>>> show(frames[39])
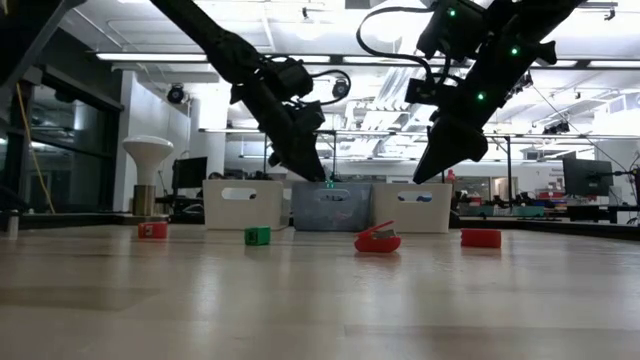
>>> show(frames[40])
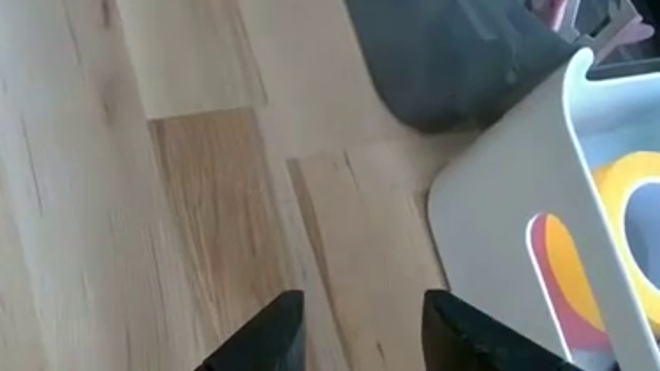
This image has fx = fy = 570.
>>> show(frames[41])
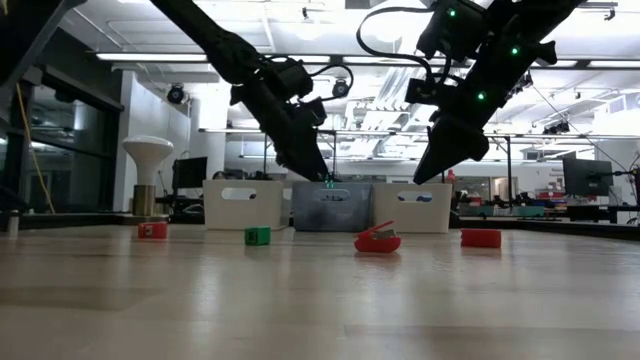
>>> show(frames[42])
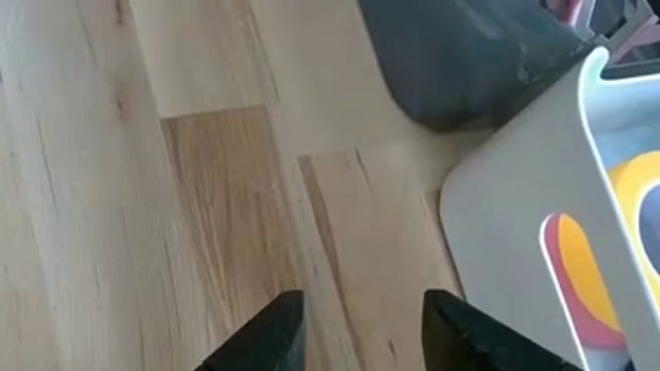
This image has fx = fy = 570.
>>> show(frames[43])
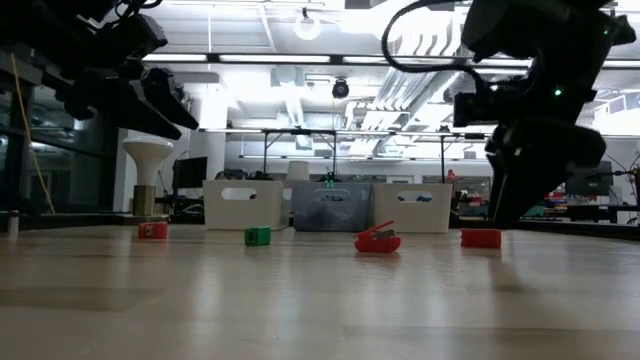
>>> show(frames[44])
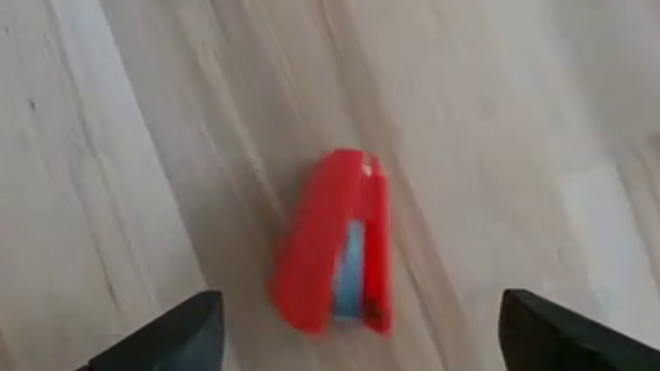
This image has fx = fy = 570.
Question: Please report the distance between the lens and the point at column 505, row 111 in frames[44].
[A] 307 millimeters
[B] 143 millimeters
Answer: [B] 143 millimeters

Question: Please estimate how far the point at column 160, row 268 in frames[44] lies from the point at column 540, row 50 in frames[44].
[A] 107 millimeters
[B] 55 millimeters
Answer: [A] 107 millimeters

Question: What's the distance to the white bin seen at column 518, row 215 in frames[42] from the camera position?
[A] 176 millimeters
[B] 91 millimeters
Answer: [A] 176 millimeters

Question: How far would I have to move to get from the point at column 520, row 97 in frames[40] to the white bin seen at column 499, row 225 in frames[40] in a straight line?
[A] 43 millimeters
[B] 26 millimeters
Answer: [A] 43 millimeters

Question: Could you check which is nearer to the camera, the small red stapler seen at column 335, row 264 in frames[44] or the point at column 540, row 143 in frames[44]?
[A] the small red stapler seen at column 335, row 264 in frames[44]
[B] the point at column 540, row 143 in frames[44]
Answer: [A] the small red stapler seen at column 335, row 264 in frames[44]

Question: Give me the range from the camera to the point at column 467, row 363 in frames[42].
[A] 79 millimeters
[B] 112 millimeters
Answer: [A] 79 millimeters

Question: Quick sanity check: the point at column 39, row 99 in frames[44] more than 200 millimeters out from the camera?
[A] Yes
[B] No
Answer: [B] No

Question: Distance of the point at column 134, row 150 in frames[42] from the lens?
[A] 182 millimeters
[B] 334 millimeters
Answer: [A] 182 millimeters

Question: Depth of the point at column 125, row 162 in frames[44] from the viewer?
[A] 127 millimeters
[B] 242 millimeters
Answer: [A] 127 millimeters

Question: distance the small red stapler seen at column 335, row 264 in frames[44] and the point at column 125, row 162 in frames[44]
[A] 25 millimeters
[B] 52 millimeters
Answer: [B] 52 millimeters

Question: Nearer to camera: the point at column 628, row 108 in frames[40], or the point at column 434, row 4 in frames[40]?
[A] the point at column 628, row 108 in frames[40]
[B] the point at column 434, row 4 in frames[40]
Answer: [B] the point at column 434, row 4 in frames[40]

